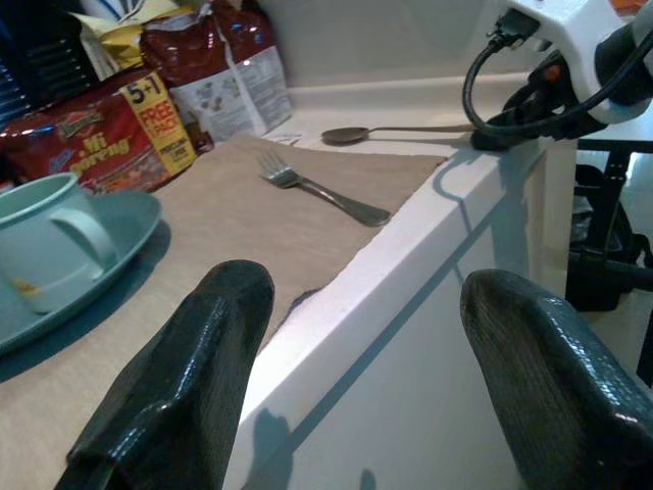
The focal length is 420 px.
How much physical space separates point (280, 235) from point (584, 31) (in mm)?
244

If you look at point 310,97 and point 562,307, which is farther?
point 310,97

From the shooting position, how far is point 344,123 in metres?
0.525

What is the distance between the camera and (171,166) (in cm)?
51.8

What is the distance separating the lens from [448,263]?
0.339 m

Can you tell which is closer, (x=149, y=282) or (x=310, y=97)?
(x=149, y=282)

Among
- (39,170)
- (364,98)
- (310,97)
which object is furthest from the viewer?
(310,97)

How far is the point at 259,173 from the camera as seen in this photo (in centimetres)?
45.4

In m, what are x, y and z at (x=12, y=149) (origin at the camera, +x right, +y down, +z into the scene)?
(-0.320, -0.098, 0.417)

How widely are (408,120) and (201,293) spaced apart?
1.424 ft

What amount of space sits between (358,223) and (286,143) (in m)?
0.234

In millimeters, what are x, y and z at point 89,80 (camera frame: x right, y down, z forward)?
(-359, -249, 616)

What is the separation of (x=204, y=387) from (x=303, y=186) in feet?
1.122

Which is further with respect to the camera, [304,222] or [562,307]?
[304,222]

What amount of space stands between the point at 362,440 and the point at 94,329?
0.213 m

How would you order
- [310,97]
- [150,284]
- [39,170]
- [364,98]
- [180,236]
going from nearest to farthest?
[150,284], [180,236], [39,170], [364,98], [310,97]

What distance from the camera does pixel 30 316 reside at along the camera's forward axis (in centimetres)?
31.2

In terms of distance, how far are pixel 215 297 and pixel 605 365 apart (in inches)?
2.53

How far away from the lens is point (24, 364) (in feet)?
0.895

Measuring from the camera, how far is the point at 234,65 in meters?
0.535

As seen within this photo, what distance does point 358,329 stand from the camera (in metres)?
0.251

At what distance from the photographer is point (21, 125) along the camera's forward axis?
1.383ft

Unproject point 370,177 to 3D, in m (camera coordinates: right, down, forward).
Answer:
(0.038, -0.062, 0.372)
